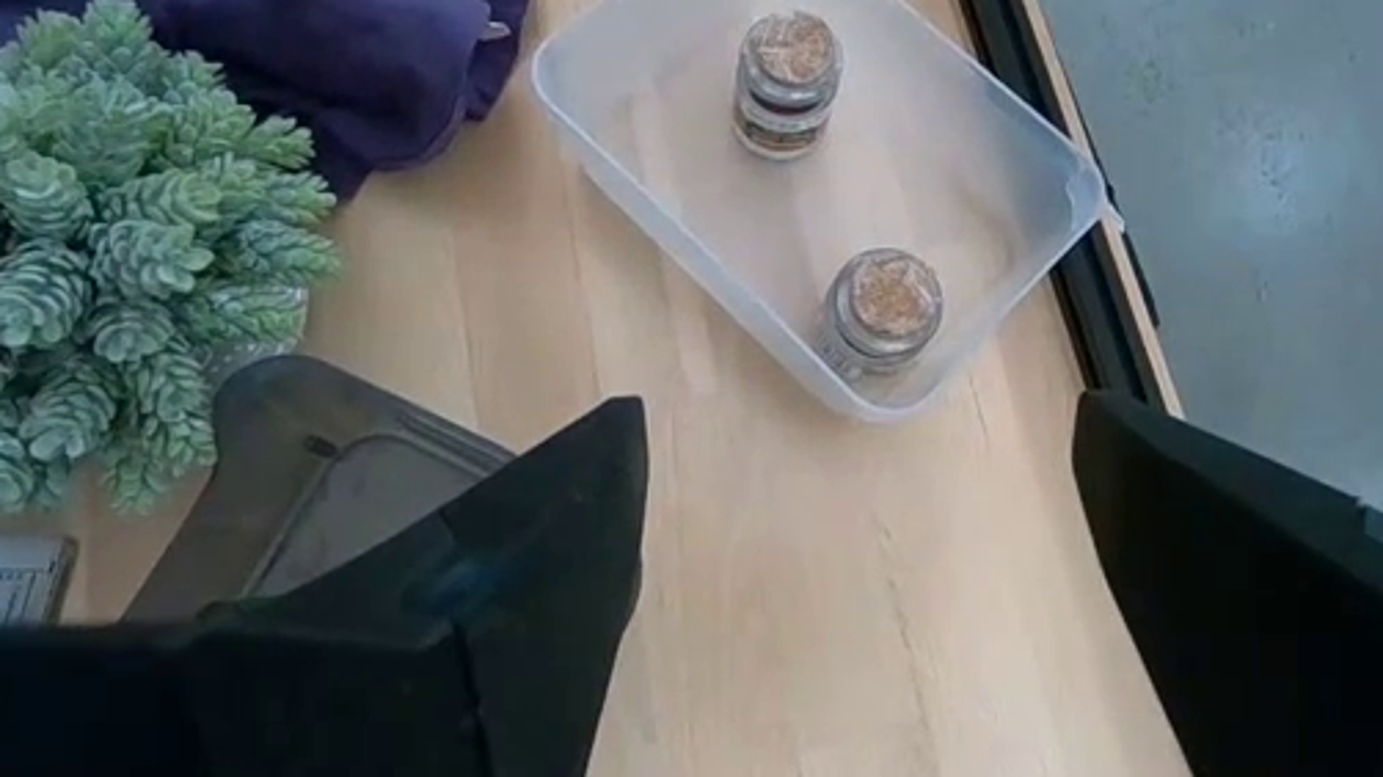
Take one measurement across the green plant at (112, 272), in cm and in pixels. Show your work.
Physical size ≈ 14.9 cm
Edges: (112, 1), (112, 502)
Size in pixels = 502 − 1 = 501 px
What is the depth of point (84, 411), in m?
0.239
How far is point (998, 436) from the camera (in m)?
0.359
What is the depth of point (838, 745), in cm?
32.4
